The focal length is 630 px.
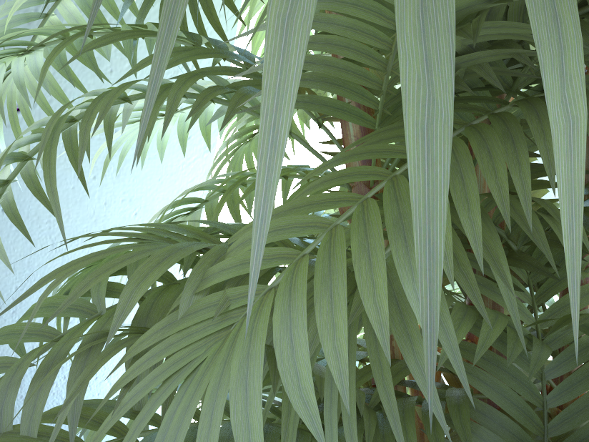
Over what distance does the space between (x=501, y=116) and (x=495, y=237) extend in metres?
0.07

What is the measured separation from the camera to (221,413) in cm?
27

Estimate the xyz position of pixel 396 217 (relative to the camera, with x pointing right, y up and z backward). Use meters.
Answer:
(0.05, 0.00, -0.32)

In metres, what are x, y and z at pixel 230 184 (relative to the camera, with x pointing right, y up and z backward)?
(-0.06, 0.04, -0.62)

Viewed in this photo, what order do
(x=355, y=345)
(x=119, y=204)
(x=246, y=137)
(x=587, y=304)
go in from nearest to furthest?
(x=355, y=345), (x=587, y=304), (x=246, y=137), (x=119, y=204)

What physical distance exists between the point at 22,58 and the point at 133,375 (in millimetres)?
396

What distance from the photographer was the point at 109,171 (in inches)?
55.2

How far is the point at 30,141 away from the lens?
1.44 feet

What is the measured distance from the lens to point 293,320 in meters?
0.28

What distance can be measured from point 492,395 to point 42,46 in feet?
1.49

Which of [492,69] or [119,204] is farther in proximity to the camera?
[119,204]

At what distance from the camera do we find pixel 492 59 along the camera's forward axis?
0.38m

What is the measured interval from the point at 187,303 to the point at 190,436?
0.10 m

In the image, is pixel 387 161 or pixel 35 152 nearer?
pixel 35 152

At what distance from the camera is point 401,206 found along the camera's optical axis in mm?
320

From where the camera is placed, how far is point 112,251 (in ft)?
1.12

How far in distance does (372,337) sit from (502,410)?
0.23 meters

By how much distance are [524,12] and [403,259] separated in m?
0.18

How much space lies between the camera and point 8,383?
0.37m

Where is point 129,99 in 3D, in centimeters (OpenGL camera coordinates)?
(-12, 9, -46)

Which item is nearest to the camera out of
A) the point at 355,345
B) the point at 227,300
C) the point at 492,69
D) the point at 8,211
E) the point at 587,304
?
the point at 227,300

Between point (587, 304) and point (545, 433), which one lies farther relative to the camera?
point (587, 304)

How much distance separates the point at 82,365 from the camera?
1.21 ft
